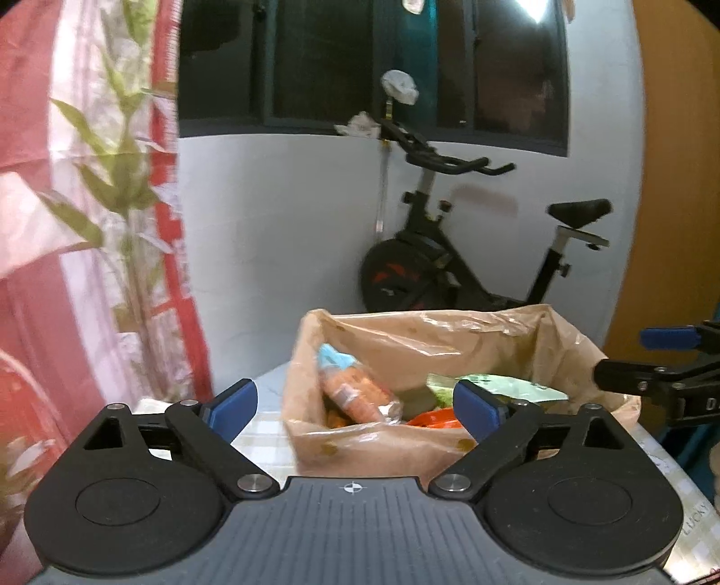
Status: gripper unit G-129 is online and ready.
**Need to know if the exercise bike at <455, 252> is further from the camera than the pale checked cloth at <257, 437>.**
yes

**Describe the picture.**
A black gripper with blue pads faces an open brown box holding packaged items, with an exercise bike by a white wall behind it and a red patterned curtain on the left.

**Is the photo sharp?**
No, it looks rather soft, with the left side especially blurry.

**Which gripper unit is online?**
The gripper unit online is G-129.

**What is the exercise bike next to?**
The white wall, below the windows

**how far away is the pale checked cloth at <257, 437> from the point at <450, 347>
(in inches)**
12 in

